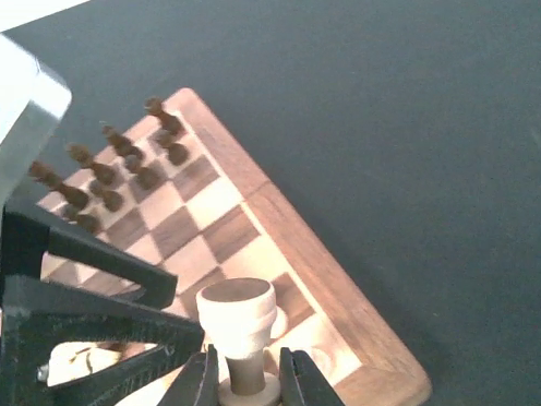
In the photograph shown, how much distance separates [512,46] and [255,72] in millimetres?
187

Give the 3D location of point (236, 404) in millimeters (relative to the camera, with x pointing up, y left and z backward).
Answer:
(-41, 7, -84)

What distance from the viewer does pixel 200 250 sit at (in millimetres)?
260

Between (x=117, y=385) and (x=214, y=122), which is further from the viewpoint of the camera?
(x=214, y=122)

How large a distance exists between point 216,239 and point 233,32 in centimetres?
24.7

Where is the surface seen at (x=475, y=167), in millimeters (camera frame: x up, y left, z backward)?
(20, -116, -252)

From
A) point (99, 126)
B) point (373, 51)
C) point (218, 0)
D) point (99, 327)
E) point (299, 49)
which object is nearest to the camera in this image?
point (99, 327)

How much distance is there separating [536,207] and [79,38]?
0.556 metres

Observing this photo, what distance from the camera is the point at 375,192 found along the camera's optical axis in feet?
0.876

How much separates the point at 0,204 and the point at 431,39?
0.303 metres

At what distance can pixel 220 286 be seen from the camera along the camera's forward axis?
0.088 metres

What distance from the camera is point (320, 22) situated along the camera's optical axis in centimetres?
37.7

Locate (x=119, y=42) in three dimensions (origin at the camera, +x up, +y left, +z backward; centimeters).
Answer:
(19.2, 18.0, -50.5)

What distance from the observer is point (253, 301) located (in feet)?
0.258

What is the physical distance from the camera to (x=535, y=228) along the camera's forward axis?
0.730 ft

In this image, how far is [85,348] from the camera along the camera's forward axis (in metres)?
0.238

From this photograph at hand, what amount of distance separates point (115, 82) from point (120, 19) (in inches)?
5.18

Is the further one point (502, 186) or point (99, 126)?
point (99, 126)

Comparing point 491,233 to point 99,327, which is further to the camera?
point 491,233

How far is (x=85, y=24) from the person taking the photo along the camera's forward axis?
575mm

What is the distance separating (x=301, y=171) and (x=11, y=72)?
21.5 cm

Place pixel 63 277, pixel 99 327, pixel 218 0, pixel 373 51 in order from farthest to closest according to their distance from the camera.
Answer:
pixel 218 0, pixel 373 51, pixel 63 277, pixel 99 327

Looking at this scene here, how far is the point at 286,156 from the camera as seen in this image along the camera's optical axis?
310mm
